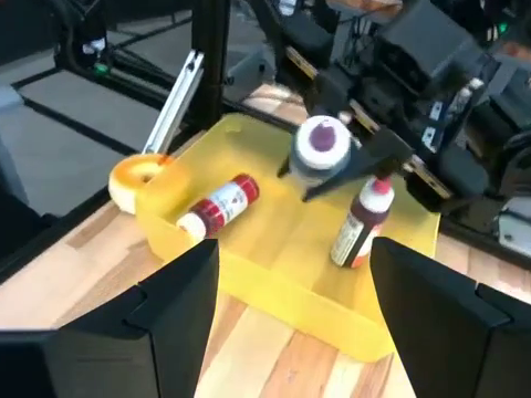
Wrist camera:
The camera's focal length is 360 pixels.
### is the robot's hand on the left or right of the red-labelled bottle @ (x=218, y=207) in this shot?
right

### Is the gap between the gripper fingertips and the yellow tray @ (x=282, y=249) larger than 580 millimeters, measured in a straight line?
Nope.

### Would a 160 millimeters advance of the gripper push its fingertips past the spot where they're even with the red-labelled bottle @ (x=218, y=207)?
Nope.

